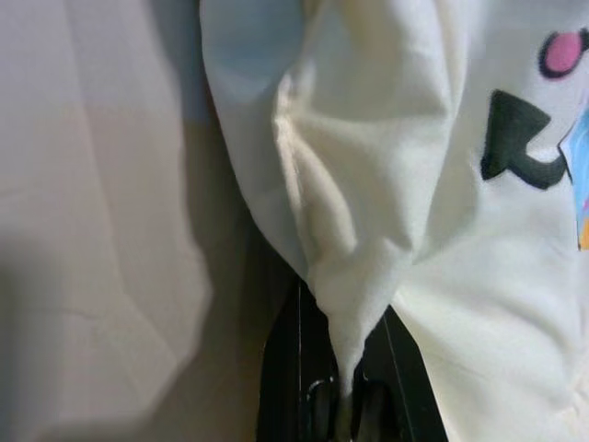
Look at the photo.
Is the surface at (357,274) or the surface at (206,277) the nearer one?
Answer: surface at (357,274)
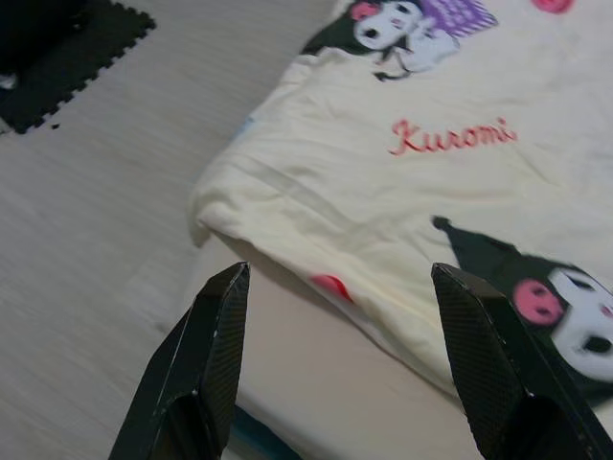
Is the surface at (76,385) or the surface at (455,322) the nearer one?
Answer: surface at (455,322)
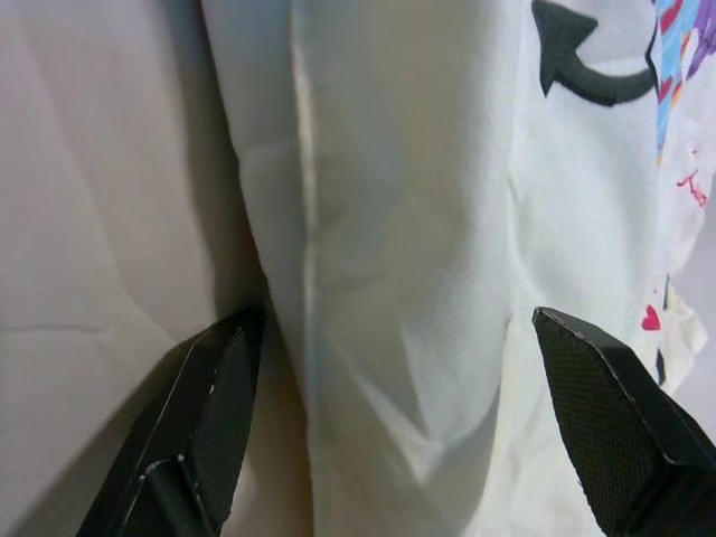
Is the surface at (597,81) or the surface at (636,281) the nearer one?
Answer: surface at (597,81)
